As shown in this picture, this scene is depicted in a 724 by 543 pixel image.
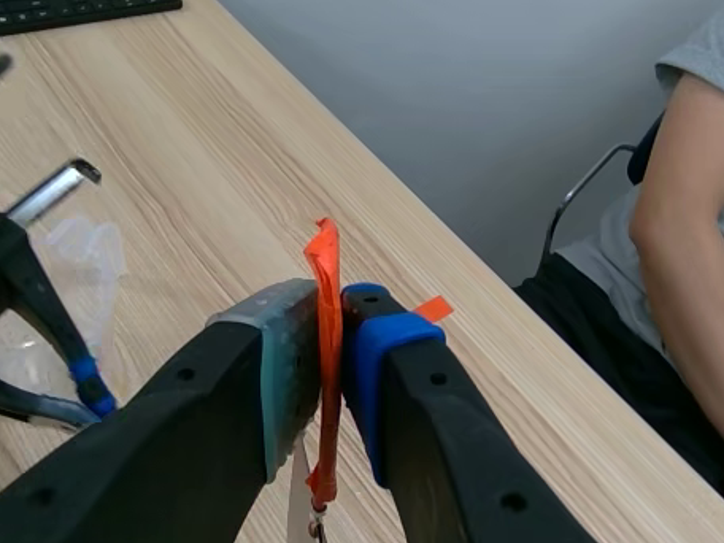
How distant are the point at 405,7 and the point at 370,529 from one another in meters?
0.70

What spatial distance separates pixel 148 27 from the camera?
2.348 ft

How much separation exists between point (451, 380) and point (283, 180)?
52.9 centimetres

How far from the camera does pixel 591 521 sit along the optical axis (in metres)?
0.43

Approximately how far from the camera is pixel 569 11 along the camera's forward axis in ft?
2.76

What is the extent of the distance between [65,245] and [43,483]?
0.39 metres

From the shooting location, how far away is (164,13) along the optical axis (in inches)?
29.11

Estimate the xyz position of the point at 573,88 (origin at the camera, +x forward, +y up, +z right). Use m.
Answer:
(0.923, 0.274, 0.318)

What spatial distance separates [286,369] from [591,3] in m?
0.87

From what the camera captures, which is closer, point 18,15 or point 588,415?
point 588,415

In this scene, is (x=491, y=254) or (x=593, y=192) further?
(x=491, y=254)

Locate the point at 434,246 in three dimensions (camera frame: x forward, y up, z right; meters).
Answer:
(0.580, 0.023, 0.068)

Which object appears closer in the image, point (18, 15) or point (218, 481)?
point (218, 481)

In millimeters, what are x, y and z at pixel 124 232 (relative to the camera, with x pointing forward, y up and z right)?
(528, 32, -198)

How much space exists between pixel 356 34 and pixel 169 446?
0.90m

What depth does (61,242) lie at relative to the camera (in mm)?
413

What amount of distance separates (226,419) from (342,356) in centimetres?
3.5

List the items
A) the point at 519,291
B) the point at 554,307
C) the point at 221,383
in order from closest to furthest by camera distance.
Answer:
the point at 221,383 → the point at 554,307 → the point at 519,291

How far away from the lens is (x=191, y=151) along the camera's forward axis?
0.60 m

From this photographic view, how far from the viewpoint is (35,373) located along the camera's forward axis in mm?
423

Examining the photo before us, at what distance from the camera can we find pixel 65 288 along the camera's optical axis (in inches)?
16.23

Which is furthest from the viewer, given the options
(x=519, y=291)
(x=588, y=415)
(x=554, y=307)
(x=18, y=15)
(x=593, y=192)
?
(x=593, y=192)

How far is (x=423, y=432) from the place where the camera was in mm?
81
